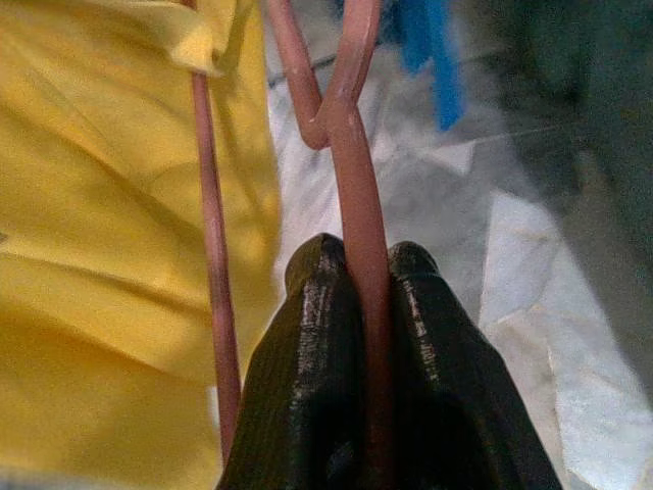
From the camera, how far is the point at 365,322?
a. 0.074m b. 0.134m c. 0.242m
a

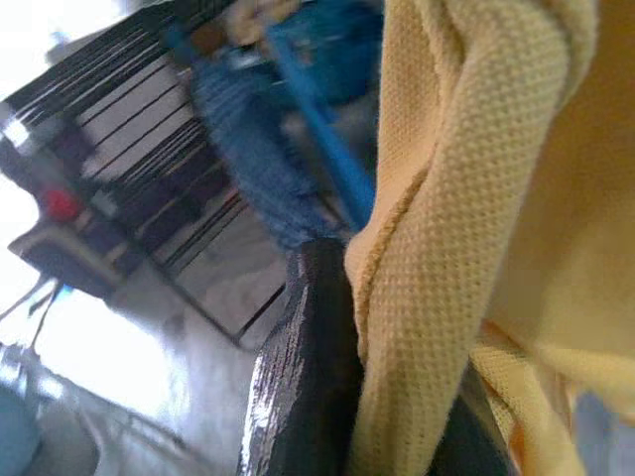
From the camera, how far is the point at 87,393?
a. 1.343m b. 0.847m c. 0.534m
b

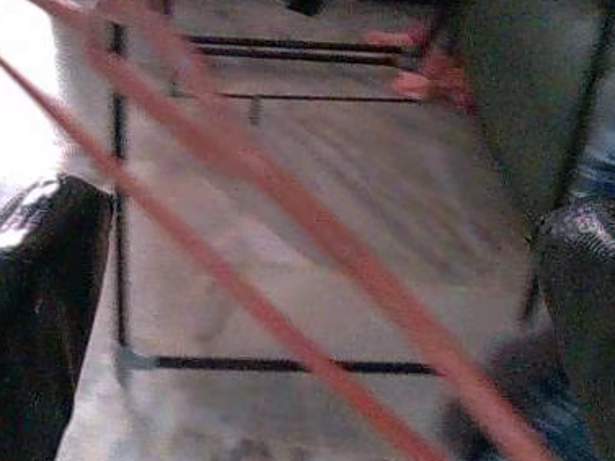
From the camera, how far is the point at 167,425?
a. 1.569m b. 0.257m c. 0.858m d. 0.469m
c

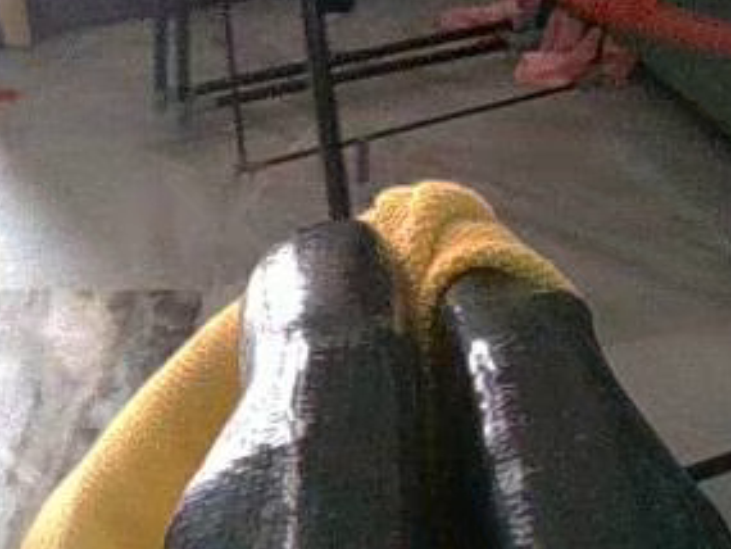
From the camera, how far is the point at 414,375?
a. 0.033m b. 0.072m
b

